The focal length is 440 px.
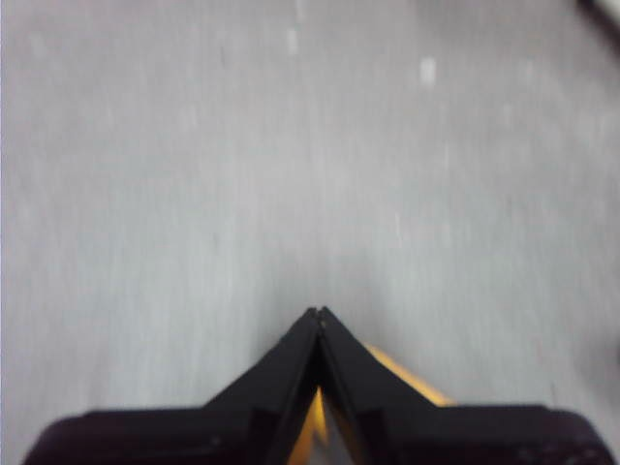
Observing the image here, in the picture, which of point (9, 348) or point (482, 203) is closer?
point (9, 348)

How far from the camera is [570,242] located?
1.017 feet

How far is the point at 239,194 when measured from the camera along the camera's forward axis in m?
0.357

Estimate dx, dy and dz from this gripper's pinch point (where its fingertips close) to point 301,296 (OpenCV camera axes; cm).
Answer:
(-1.1, 1.3, 17.2)

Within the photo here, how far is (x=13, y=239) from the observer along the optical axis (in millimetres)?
340

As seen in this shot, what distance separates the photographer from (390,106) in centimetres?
41.9

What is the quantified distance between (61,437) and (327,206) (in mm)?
296

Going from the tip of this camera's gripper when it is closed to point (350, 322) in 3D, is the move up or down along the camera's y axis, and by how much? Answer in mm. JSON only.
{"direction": "down", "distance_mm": 27}

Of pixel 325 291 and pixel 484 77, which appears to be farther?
pixel 484 77

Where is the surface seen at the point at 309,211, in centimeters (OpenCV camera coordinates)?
(-0.6, -1.7, 34.2)

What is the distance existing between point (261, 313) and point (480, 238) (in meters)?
0.164

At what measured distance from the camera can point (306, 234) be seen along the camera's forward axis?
32.7 cm

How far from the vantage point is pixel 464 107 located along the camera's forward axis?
411mm

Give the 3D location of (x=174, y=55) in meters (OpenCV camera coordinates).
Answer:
(-0.160, -0.200, 0.497)

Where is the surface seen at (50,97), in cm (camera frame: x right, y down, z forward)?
(-27.7, -14.2, 46.0)

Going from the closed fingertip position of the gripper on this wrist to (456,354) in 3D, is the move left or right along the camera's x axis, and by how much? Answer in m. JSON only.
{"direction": "right", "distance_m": 0.083}

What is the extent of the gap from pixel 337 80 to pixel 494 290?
26.8 cm

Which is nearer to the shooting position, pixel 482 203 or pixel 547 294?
pixel 547 294

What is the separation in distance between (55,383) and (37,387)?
11 millimetres

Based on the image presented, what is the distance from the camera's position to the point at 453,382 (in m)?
0.255

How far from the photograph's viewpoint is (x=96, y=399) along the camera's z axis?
0.851 feet

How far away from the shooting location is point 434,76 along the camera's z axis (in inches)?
17.51

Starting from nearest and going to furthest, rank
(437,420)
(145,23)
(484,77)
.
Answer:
(437,420) → (484,77) → (145,23)

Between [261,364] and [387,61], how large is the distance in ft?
1.428

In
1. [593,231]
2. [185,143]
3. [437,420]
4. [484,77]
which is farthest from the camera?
[484,77]

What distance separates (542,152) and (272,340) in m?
0.270

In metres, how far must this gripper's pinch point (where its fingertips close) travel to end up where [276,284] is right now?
0.181
